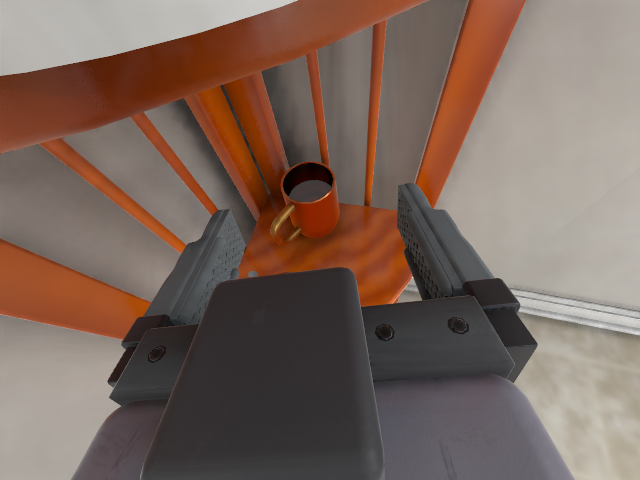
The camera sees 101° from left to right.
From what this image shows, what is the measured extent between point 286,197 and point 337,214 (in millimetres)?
81

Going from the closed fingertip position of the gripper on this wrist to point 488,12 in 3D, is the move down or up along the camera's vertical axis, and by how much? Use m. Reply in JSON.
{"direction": "up", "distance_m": 0.143}

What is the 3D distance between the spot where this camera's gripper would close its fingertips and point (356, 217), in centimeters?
24.4

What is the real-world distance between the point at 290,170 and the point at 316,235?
0.095 metres

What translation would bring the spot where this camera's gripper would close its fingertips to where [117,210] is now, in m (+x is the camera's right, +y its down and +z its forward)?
(-0.186, -0.014, 0.090)

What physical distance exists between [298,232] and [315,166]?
9.0cm

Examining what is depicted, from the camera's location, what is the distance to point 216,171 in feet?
1.244

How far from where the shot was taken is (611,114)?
26.2 cm

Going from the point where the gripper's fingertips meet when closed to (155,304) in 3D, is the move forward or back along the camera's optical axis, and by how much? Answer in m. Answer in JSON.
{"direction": "back", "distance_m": 0.057}

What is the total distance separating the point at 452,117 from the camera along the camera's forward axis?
9.96 inches

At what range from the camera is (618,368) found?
60.0 centimetres

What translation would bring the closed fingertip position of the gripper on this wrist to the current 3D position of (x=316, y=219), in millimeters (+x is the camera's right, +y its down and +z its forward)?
(-2, -13, 181)

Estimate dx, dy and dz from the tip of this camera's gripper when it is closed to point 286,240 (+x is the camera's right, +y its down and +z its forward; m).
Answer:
(-0.042, 0.014, 0.194)

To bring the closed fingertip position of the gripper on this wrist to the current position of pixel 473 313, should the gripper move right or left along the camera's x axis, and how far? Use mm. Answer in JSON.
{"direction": "right", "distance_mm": 41}

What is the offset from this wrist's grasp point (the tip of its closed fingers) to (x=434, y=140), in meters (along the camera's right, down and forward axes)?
(0.123, -0.091, 0.122)

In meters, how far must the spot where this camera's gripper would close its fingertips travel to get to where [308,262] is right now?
0.215

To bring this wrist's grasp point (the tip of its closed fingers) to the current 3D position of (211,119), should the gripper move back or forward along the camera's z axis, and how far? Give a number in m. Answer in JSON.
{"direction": "forward", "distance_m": 0.120}

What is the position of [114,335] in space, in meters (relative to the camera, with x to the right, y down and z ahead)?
(-0.163, 0.076, 0.211)

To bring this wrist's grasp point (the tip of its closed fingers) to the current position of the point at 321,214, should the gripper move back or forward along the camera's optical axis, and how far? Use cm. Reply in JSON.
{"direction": "forward", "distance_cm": 17.5}

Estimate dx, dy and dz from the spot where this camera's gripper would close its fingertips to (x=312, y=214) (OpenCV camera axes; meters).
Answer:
(-0.007, -0.018, 0.171)
